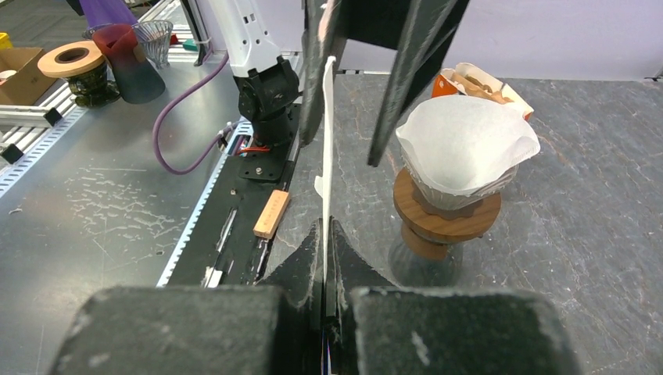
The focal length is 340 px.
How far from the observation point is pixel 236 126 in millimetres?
632

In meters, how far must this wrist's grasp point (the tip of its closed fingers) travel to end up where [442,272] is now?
0.320

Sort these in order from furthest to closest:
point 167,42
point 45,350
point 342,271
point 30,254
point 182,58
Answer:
point 182,58 → point 167,42 → point 30,254 → point 45,350 → point 342,271

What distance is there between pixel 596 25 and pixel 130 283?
3.049 feet

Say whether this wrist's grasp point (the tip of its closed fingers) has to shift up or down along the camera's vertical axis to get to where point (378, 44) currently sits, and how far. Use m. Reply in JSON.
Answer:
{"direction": "up", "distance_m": 0.095}

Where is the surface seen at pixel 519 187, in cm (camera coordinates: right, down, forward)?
(28.4, -0.2, 50.3)

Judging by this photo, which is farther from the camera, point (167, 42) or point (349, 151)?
point (167, 42)

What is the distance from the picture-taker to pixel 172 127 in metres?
0.642

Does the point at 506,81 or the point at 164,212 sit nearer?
the point at 164,212

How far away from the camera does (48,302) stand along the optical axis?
1.391 ft

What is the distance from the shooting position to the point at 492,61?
2.448ft

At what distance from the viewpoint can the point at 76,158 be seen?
59.9 cm

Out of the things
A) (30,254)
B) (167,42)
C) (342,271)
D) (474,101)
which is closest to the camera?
(342,271)

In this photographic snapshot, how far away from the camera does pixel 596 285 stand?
400 mm

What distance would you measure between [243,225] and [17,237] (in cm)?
33.6

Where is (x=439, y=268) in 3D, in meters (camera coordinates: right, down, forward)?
(0.138, 0.101, 0.426)

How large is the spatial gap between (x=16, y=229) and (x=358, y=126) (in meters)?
0.561

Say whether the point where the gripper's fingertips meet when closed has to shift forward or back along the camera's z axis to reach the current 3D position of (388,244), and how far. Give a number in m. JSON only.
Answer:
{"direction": "forward", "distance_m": 0.303}

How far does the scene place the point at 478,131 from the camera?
0.999 feet

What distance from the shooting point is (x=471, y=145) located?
31.1 centimetres

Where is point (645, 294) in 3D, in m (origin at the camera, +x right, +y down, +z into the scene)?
(0.367, 0.123, 0.391)

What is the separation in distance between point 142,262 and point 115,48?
1.384 ft

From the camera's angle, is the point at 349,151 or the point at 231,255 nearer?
the point at 231,255

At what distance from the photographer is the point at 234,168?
0.557m

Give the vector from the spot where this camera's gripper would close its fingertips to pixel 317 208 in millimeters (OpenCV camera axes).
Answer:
(-16, 12, 351)

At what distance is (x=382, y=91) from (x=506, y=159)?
464mm

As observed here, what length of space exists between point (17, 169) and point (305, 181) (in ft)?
1.684
